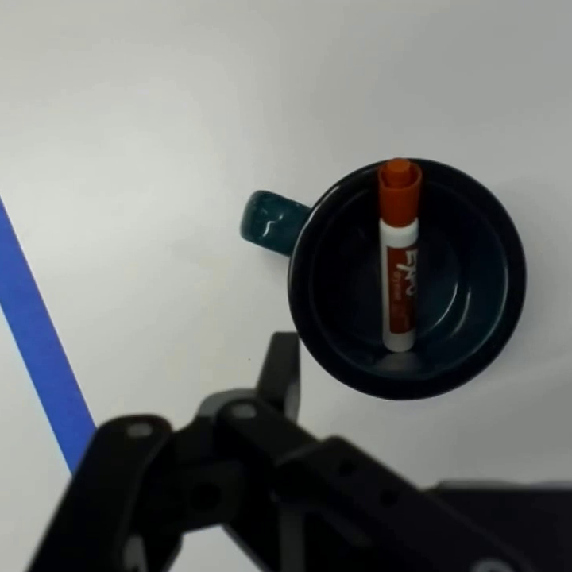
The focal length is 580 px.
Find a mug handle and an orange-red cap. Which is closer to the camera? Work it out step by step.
Mug handle: at (274, 215), depth: about 25.6 cm
Orange-red cap: at (398, 171), depth: about 22.8 cm
Depths: 22.8 < 25.6
Closer: orange-red cap
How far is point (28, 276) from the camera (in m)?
0.331
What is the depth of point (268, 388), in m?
0.127
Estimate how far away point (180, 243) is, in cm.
33.2
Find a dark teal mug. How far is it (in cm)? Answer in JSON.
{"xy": [472, 271], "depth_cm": 30.3}
